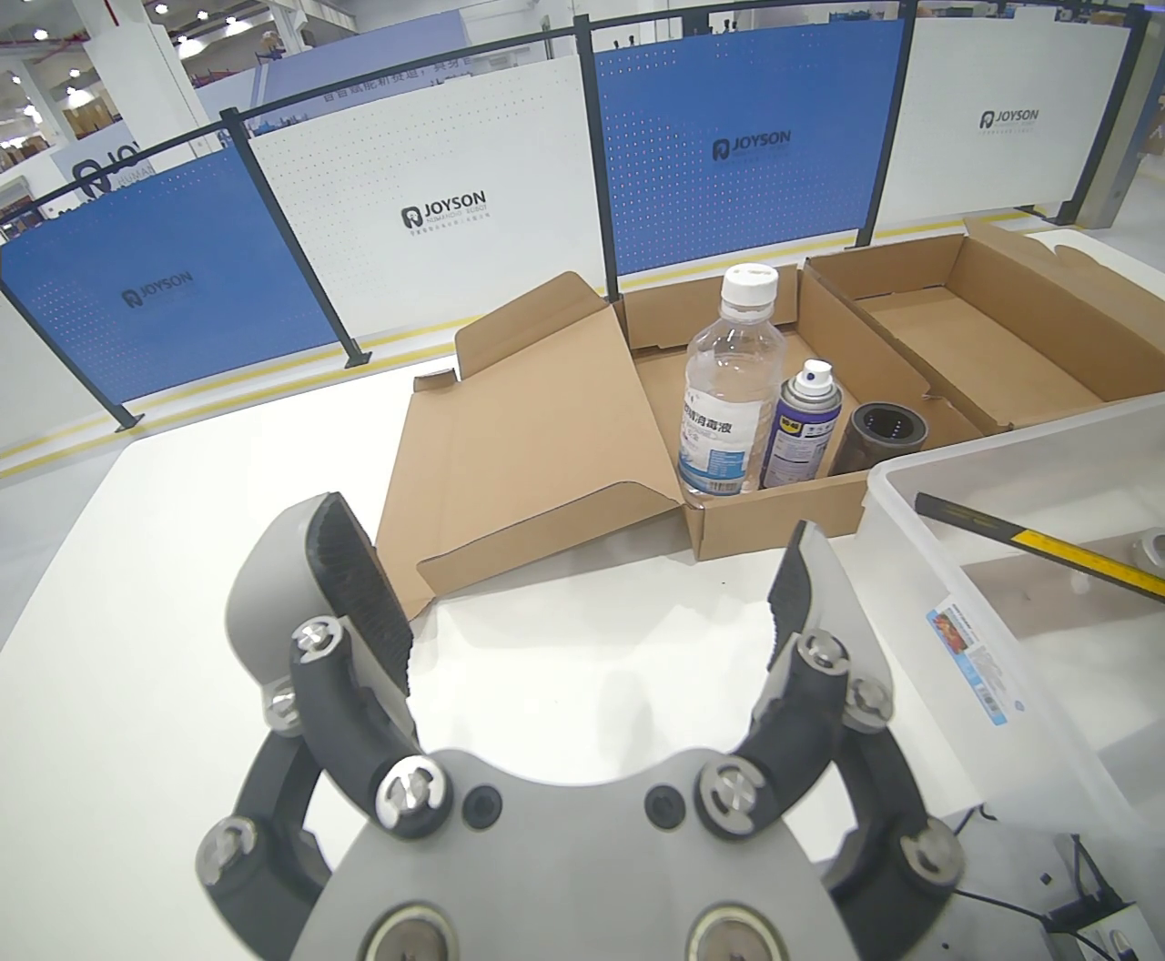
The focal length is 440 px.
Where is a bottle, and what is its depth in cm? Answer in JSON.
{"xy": [738, 355], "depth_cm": 26.7}
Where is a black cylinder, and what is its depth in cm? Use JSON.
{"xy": [879, 431], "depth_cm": 31.7}
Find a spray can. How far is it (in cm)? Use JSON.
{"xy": [811, 399], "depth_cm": 29.4}
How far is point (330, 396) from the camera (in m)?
0.580
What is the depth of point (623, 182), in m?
2.041
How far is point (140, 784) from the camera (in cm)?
28.3
